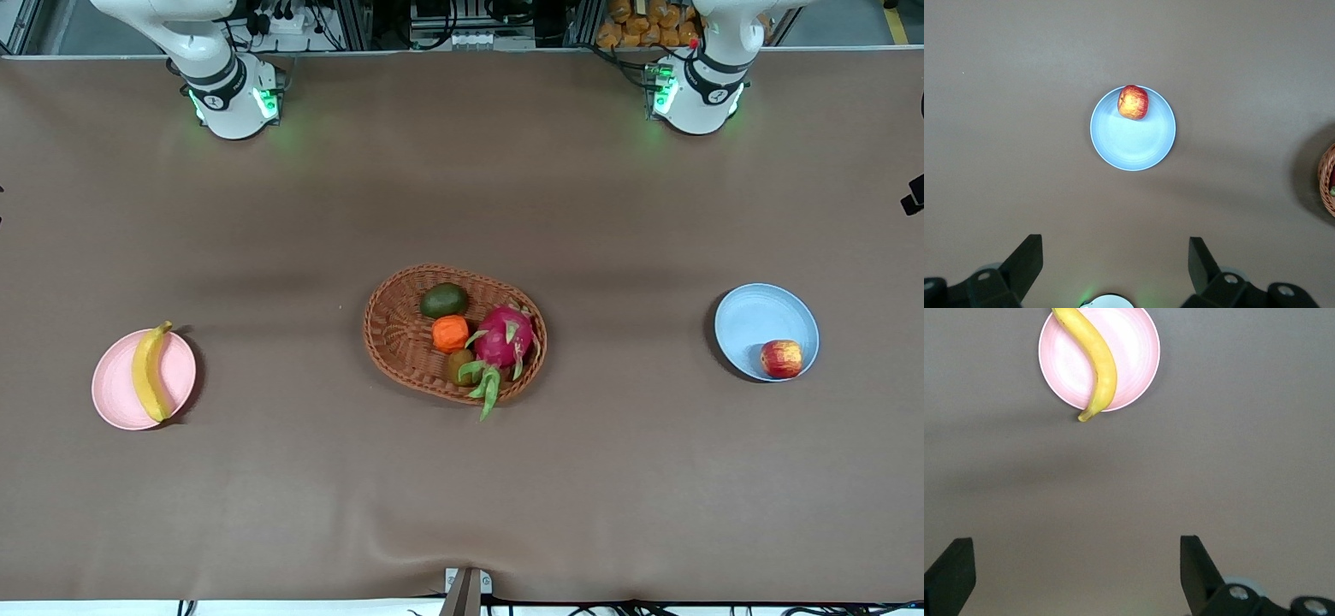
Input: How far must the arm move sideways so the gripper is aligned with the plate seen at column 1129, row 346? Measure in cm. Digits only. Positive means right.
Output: 6.2
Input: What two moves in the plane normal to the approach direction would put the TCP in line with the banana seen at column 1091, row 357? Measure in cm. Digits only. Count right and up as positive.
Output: (0.0, 10.5)
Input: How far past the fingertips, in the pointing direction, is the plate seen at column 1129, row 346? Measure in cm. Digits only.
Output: 42.7
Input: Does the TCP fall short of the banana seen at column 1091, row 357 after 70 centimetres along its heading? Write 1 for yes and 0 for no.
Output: 0
